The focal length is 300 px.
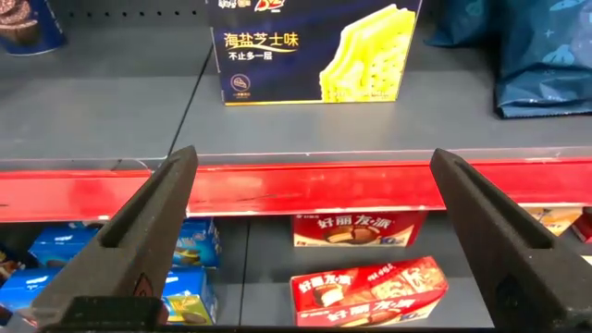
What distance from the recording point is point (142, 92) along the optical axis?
0.995 feet

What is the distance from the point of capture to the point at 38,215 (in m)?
0.24

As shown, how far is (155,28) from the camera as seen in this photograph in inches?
16.91

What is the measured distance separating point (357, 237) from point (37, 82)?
0.56 meters

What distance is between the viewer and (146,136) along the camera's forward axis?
9.98 inches

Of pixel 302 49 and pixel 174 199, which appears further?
pixel 302 49

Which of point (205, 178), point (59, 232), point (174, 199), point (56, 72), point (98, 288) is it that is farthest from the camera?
point (59, 232)

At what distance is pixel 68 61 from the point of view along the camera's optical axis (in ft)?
1.17

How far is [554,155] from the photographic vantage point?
0.24 m

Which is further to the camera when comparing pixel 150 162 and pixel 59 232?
pixel 59 232

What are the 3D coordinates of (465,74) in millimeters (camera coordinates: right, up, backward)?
(186, 100, -327)

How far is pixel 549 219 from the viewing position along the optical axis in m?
0.52

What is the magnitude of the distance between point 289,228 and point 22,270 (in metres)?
0.46

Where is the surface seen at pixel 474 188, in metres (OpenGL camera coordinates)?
(0.059, -0.007, -0.099)

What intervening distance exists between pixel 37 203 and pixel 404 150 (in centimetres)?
29.5

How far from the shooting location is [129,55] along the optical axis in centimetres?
36.8

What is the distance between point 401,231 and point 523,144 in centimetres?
39.9

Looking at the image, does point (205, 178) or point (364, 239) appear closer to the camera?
point (205, 178)

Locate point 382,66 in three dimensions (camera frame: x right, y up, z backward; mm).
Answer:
(77, 88, -266)

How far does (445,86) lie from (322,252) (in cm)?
42.9

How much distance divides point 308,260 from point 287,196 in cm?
41.8

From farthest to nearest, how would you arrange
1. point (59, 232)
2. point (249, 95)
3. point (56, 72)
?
1. point (59, 232)
2. point (56, 72)
3. point (249, 95)

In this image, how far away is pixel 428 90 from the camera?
305mm
